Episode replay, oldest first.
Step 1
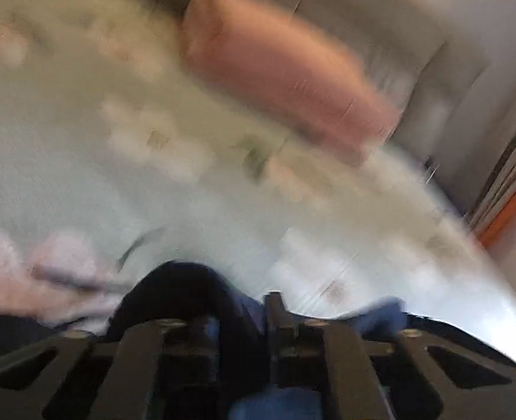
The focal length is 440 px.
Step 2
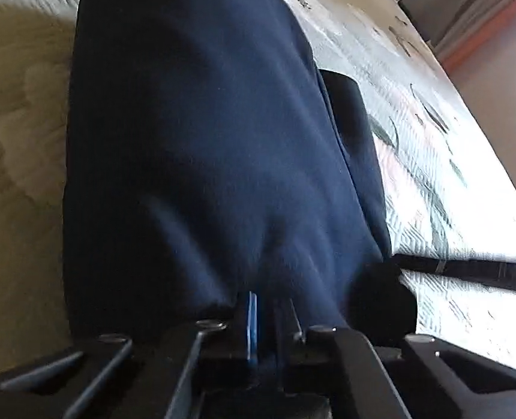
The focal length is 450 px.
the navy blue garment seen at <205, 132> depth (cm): 19
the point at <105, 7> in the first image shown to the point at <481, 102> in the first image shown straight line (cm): 189
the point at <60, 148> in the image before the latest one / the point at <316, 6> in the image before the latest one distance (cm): 134
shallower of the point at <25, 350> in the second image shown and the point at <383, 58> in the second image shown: point at <25, 350> in the second image shown
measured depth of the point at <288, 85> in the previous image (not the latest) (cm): 111
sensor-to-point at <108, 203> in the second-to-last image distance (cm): 45
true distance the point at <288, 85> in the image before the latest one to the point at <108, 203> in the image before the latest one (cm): 77
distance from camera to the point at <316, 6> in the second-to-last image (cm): 152
